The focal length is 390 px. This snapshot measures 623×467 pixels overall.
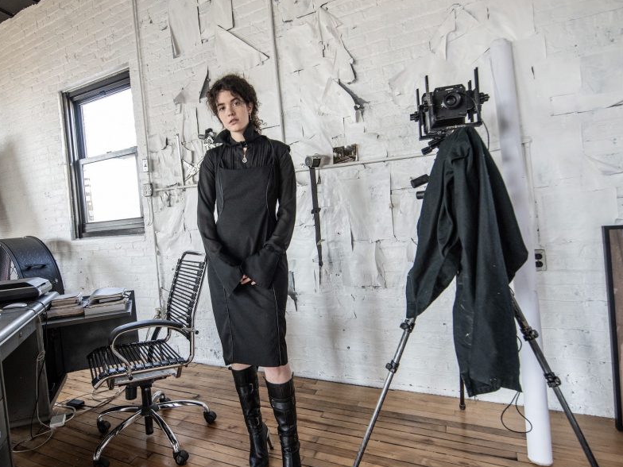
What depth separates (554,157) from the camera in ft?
6.99

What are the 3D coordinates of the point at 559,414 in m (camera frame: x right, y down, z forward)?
(1.30, 0.96, 2.20)

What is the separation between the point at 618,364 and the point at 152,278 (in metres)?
3.18

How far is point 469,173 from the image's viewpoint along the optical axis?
5.29 feet

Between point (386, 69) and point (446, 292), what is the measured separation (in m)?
1.38

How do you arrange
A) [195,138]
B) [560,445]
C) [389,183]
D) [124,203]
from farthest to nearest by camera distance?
[124,203] > [195,138] > [389,183] > [560,445]

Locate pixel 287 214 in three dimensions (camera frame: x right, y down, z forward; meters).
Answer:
(-0.11, -0.08, 1.68)

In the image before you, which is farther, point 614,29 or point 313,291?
point 313,291

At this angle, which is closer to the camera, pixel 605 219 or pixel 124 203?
pixel 605 219

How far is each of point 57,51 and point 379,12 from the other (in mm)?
3279

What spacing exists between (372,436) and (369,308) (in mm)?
765

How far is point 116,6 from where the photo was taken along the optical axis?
3.31 metres

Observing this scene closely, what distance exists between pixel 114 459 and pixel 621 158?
9.49ft

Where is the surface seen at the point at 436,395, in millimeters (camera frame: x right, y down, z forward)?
(746, 987, 2433)

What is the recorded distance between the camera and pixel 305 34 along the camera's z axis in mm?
2586

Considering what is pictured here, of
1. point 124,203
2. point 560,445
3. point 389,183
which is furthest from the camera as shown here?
point 124,203

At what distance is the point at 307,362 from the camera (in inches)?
109

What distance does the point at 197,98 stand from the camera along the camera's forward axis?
3.00 metres

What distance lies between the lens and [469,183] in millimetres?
1617

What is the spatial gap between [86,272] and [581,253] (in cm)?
397

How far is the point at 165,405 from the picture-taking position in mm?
2125

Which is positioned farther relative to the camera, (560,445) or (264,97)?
(264,97)

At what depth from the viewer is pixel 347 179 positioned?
8.31 feet
